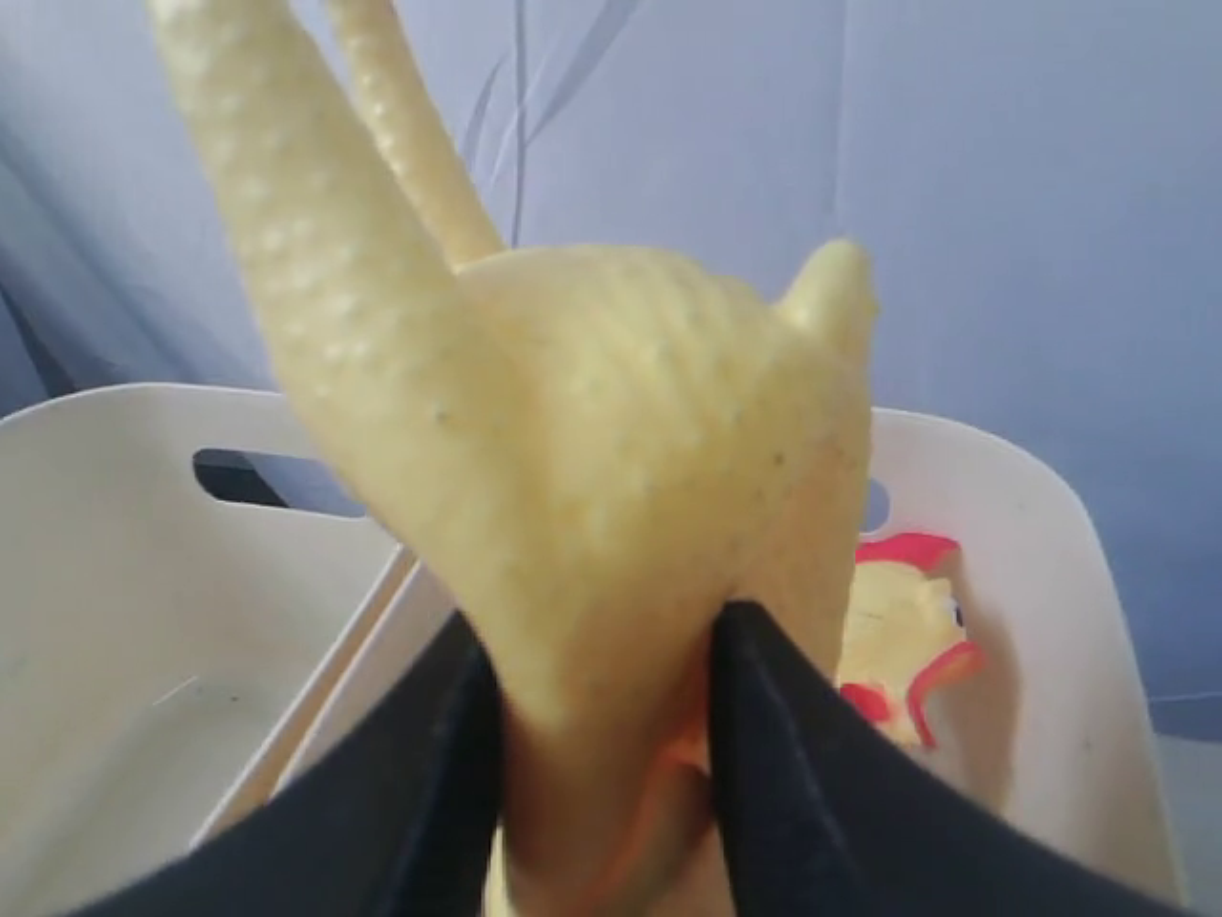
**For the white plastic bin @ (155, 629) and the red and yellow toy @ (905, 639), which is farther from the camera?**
white plastic bin

